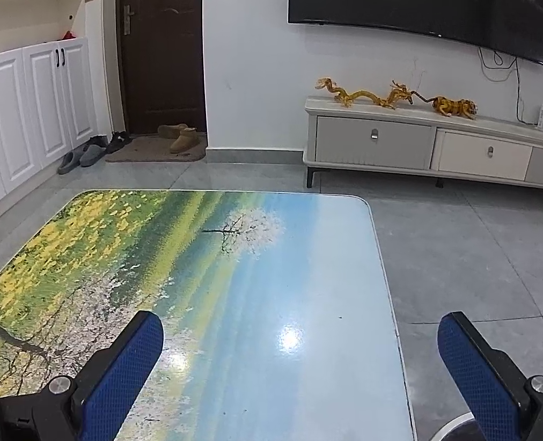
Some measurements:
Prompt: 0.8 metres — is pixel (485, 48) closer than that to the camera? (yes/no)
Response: no

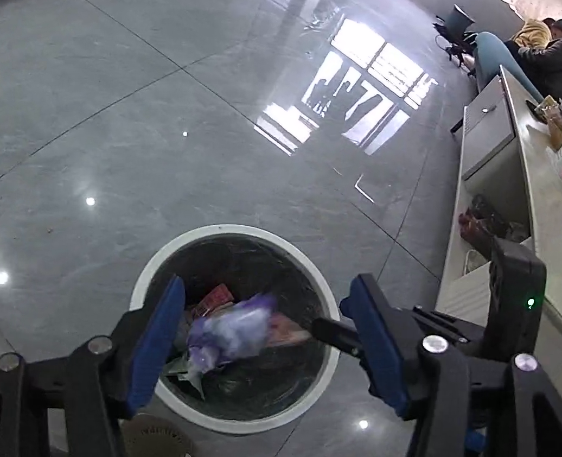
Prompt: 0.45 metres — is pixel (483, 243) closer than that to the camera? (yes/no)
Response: no

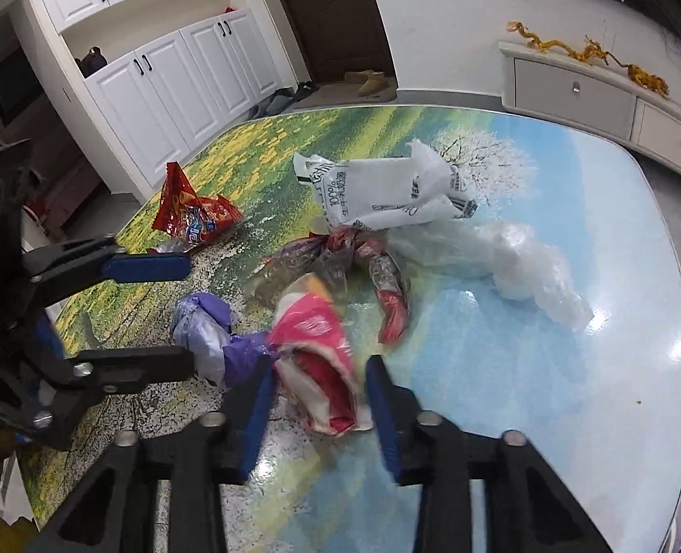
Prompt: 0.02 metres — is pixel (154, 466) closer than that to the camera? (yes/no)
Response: no

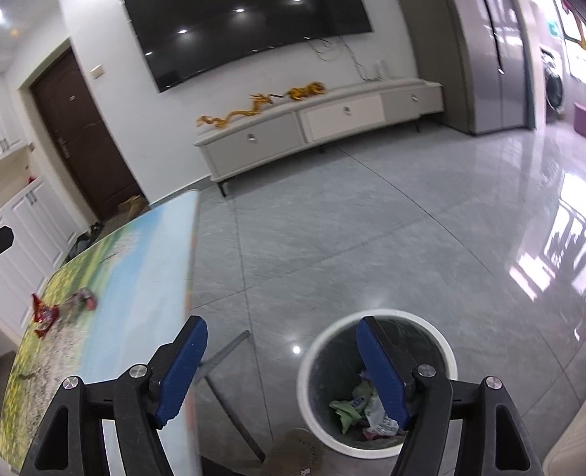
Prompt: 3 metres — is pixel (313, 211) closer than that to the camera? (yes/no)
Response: yes

